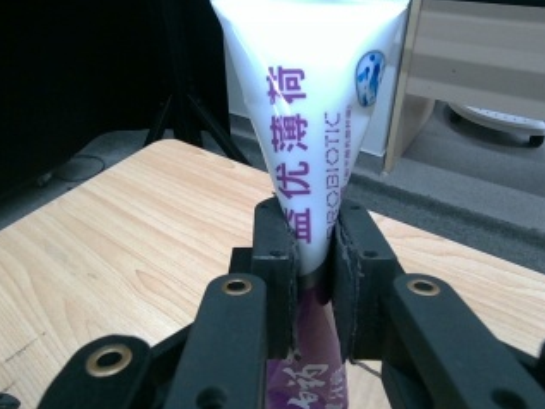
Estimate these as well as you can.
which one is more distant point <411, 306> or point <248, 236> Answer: point <248, 236>
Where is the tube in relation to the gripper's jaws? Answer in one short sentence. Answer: The tube is between the gripper's two jaws.
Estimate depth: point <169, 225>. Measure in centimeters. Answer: around 37.2 cm
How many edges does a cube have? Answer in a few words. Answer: Twelve edges
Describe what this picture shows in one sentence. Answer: A black gripper holds a white and purple tube with Chinese writing on it above a light wooden table.
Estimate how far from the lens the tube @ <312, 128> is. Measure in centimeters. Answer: around 7.7 cm
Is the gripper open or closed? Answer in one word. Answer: Closed
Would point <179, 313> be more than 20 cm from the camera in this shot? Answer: yes
